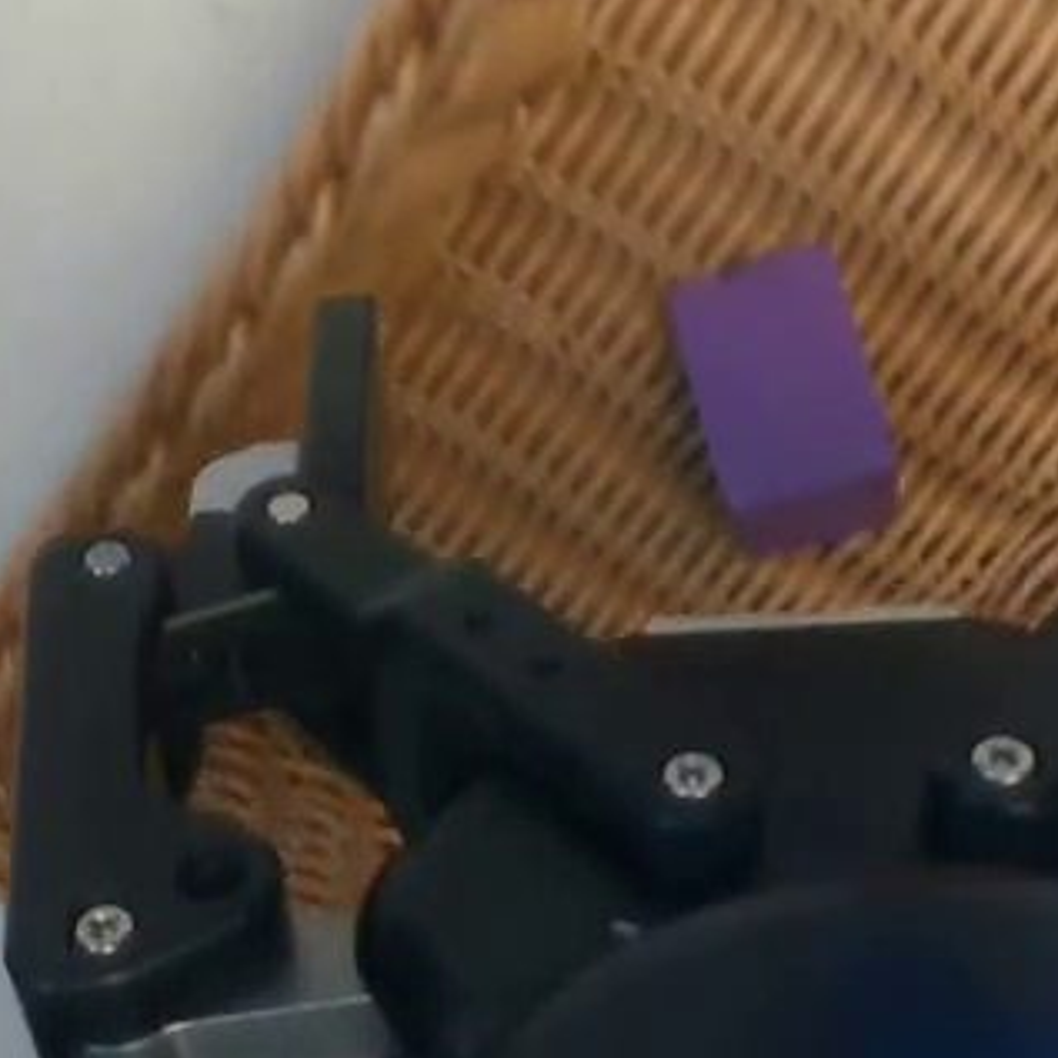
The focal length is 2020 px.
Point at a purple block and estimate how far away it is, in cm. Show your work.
Pixel: (765, 335)
Endpoints: (745, 266), (830, 540)
Size in the image = √((830 − 745)² + (540 − 266)²) = 287 px
Physical size ≈ 5.3 cm
Distance from the camera = focal length × physical size ÷ size in the image = 2020 × 5.3 ÷ 287 = 37.3 cm
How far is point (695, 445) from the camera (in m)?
0.38
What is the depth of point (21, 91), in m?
0.36
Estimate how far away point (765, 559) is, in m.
0.39
